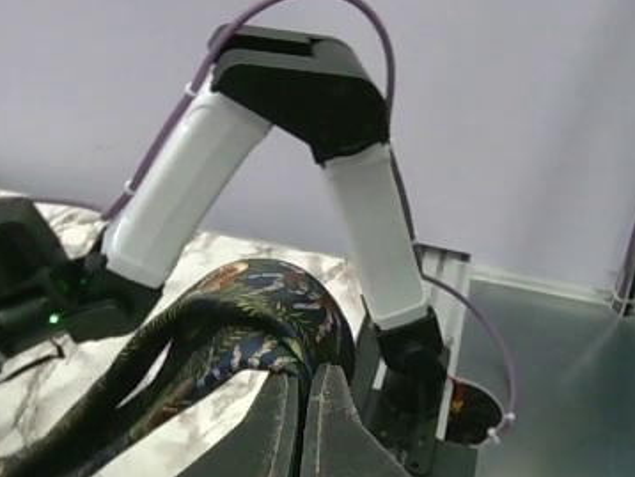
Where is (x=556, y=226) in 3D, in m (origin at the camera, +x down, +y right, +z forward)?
(-0.016, 0.327, 0.944)

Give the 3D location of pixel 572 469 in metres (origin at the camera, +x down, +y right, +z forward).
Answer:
(0.239, 0.264, 0.695)

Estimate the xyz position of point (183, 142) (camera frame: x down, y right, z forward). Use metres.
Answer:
(-0.070, -0.099, 0.522)

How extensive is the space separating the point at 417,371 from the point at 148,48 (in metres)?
0.584

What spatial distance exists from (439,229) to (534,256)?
140 mm

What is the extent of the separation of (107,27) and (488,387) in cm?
68.5

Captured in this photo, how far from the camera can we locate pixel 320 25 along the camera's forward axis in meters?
0.897

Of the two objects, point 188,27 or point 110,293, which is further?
point 188,27

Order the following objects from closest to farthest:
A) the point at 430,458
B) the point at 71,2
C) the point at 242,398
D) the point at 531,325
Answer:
the point at 430,458 → the point at 242,398 → the point at 531,325 → the point at 71,2

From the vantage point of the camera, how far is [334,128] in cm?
51.9

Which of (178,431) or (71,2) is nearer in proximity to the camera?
(178,431)

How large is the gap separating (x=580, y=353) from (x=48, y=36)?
0.832 metres

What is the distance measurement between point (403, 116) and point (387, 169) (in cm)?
38.7

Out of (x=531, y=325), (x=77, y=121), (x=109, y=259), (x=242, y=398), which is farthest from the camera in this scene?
(x=77, y=121)

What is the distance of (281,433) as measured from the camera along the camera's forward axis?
0.323 ft

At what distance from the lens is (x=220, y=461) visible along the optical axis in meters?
0.089

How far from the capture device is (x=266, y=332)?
0.146 meters

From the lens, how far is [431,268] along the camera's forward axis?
3.211 feet

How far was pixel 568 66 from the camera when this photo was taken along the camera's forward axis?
85.2 cm

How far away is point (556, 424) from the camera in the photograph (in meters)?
0.747

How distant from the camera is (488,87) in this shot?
886 mm

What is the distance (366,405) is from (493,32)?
471mm

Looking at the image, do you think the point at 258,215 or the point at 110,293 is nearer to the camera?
the point at 110,293
